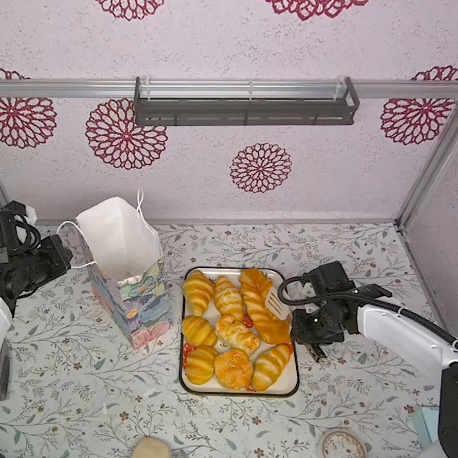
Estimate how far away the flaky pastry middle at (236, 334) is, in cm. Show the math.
Edges: (220, 320), (253, 349)
Actual size ≈ 9.8 cm
Size in the image = sqrt((253 - 220)^2 + (349 - 320)^2) = 44 px
Focal length ≈ 410 px
Distance = focal length * actual size / size in the image = 410 * 9.8 / 44 = 91.3 cm
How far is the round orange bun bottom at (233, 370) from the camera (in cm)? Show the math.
Edges: (233, 349), (233, 391)
Actual size ≈ 8.8 cm
Size in the image = 391 - 349 = 42 px
Distance = focal length * actual size / size in the image = 410 * 8.8 / 42 = 85.9 cm
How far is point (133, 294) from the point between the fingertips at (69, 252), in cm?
14.6
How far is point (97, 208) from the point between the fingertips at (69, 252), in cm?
14.8
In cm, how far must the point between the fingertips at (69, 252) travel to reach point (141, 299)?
17.0
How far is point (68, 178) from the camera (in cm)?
117.2
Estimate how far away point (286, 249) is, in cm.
117.9
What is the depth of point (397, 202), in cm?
124.1
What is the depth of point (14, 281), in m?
0.562
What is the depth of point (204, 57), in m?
0.911
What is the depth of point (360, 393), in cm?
91.4
